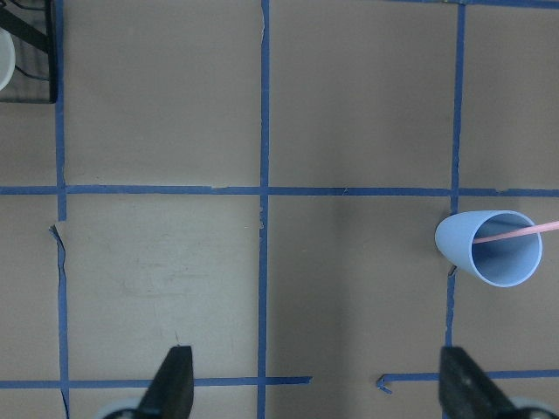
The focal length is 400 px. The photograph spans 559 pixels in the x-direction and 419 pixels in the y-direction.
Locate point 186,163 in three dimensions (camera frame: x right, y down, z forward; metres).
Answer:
(-0.115, -0.057, 0.487)

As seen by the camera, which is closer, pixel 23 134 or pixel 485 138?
pixel 23 134

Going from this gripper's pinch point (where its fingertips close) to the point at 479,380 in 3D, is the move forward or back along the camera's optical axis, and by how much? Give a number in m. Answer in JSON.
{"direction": "back", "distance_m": 0.041}

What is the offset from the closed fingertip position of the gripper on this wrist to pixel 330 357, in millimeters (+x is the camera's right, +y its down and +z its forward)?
(49, 128, 352)

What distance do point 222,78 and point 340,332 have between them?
13.54 inches

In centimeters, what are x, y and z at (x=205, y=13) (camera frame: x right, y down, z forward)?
(-9.0, -23.4, 47.9)

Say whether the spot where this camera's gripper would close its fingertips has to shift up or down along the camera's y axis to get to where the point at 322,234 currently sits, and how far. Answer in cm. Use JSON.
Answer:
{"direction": "up", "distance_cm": 2.9}

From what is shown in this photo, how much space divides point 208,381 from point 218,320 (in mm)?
78

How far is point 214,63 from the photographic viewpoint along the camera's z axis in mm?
483

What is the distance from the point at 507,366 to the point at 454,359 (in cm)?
48.5

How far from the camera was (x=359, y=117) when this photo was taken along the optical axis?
497 mm

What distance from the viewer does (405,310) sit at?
1.689ft

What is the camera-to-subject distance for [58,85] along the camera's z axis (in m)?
0.47

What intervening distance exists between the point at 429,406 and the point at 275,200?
0.33 meters

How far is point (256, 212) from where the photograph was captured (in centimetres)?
49.6

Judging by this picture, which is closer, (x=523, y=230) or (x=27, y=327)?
(x=523, y=230)

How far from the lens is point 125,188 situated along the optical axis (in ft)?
1.59

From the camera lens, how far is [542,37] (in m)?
0.51

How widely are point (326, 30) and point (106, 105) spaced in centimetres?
27.6

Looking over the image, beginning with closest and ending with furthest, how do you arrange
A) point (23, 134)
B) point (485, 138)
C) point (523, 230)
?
point (523, 230), point (23, 134), point (485, 138)

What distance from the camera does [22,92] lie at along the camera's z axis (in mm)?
465

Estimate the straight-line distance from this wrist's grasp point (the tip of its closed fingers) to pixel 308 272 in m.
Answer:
0.34

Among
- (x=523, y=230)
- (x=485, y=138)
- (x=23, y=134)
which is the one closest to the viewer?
(x=523, y=230)

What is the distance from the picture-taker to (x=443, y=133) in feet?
1.66

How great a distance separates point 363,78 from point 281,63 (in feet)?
0.33

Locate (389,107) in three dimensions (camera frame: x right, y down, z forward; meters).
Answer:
(0.133, -0.127, 0.499)

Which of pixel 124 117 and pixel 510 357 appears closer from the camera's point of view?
pixel 124 117
